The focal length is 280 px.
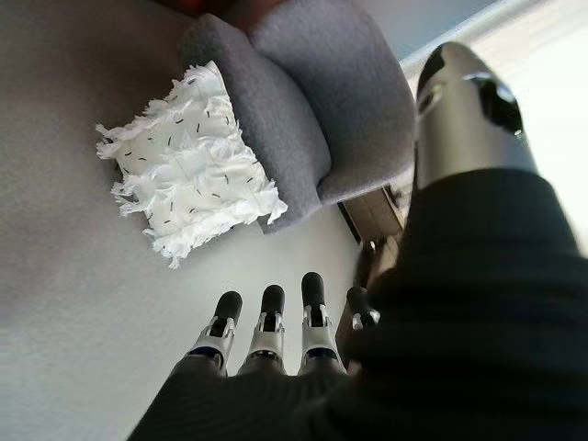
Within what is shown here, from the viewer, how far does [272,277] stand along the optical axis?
123.2 centimetres

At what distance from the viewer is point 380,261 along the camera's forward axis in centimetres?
210.5

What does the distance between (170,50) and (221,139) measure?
81.2 cm

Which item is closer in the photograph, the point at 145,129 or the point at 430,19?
the point at 145,129

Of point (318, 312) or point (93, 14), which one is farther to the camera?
point (93, 14)

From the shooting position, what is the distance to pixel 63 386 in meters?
0.555

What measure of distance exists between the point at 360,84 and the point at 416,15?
0.459 meters

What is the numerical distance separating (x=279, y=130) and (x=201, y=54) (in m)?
0.288

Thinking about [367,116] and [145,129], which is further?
[367,116]

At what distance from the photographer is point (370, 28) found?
110.9cm

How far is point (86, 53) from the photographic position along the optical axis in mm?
869

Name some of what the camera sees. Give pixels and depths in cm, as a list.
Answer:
- cushion [188, 174]: 70.2 cm

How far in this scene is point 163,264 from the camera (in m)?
0.821

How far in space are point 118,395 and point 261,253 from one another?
0.701m

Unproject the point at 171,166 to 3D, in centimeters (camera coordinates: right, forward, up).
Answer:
(-29.7, 70.0, 14.3)

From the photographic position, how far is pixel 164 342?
0.750 meters

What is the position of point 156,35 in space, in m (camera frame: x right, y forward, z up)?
(-0.558, 1.173, 0.781)

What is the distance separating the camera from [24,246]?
1.920 ft
